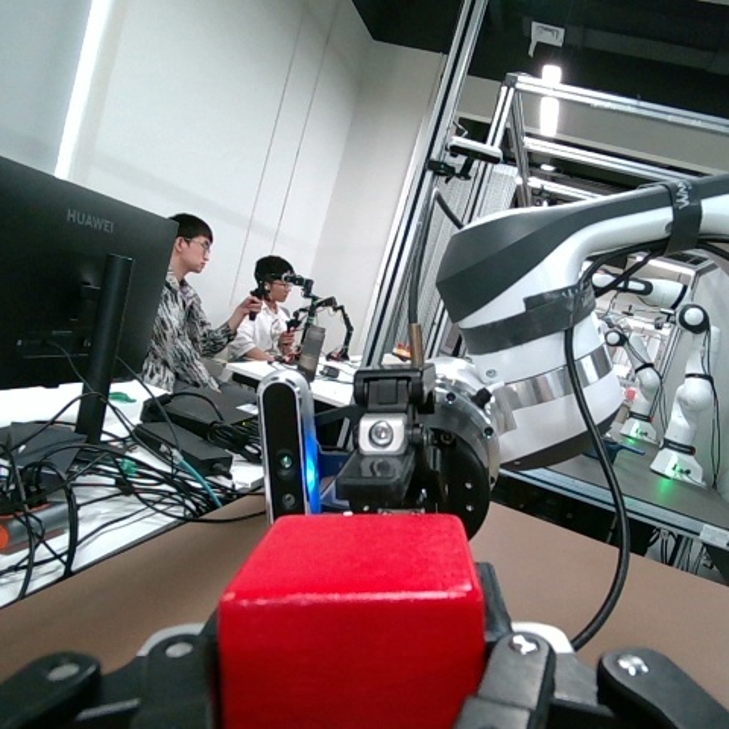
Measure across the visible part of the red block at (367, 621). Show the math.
Real size ≈ 4.9 cm
Edges: (219, 621), (483, 621)
Apparent size = 483 - 219 = 264 px
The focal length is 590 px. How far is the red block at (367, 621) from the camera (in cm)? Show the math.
Distance from the camera = focal length * real size / apparent size = 590 * 4.9 / 264 = 11.0 cm
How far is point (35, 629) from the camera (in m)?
0.540
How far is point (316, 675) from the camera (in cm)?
10.7
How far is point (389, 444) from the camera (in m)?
0.323
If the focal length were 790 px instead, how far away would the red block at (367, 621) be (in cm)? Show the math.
Distance from the camera = focal length * real size / apparent size = 790 * 4.9 / 264 = 14.7 cm
